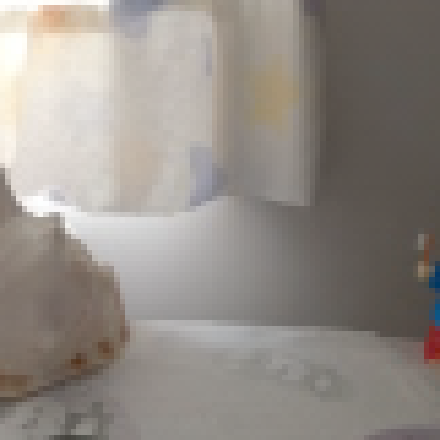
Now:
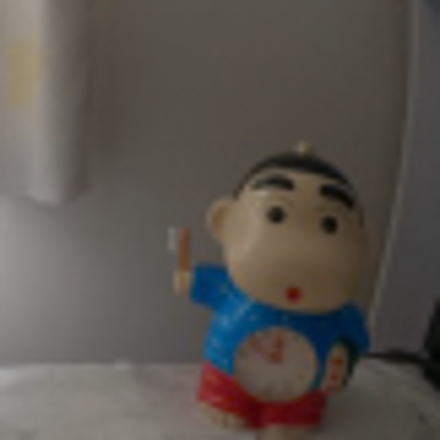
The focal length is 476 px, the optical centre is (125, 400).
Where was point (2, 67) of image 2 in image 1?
[249, 88]
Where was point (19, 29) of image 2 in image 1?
[268, 60]
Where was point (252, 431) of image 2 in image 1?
out of view
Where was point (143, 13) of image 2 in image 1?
[352, 63]
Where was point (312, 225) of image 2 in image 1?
out of view
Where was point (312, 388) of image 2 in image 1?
out of view
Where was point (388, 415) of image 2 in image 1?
out of view
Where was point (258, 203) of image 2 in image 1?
out of view
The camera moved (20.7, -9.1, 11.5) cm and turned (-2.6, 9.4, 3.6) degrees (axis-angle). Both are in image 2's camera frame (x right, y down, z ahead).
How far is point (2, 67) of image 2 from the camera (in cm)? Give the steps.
Same point in image 1: (249, 88)
Lens distortion: too large to triangulate
Estimated depth: about 45.6 cm
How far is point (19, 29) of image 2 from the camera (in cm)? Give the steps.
Same point in image 1: (268, 60)
Lens distortion: too large to triangulate
Estimated depth: about 40.8 cm
